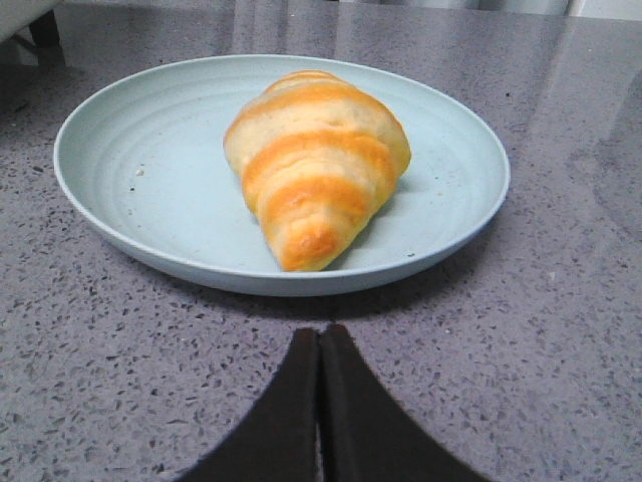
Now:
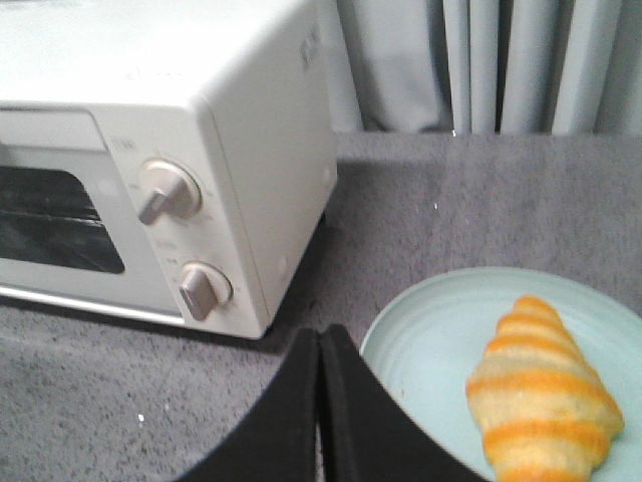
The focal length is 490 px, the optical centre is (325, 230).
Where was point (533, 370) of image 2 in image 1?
[302, 87]
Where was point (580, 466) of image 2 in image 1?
[362, 180]
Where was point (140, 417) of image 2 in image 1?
out of view
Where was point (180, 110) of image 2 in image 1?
out of view
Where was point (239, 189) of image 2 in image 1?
out of view
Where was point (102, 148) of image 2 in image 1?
out of view
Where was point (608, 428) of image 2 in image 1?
[392, 148]
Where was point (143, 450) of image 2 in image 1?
out of view
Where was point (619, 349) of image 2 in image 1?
[404, 121]
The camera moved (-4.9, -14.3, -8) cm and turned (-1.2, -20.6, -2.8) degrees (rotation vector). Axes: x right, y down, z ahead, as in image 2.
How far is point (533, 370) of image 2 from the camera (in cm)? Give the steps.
Match in image 1: (302, 87)
Lens distortion: small
With the camera's turn undone = (302, 87) rotated by (1.2, 20.6, 2.8) degrees = (492, 71)
Parallax in y = 71 - 370 = -299 px
Pixels from centre = 71 - 230 = -159 px
Depth = (focal length * move down - pixels from centre * move ahead) / parallax = (490 * (-14.3) - (-159) * (-8)) / (-299) = (-7007 - 1272) / (-299) = -8279 / (-299) = 27.7 cm
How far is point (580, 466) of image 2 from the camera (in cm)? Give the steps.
Match in image 1: (362, 180)
Lens distortion: small
With the camera's turn undone = (362, 180) rotated by (1.2, 20.6, 2.8) degrees = (556, 171)
Parallax in y = 171 - 466 = -295 px
Pixels from centre = 171 - 230 = -59 px
Depth = (focal length * move down - pixels from centre * move ahead) / parallax = (490 * (-14.3) - (-59) * (-8)) / (-295) = (-7007 - 472) / (-295) = -7479 / (-295) = 25.4 cm
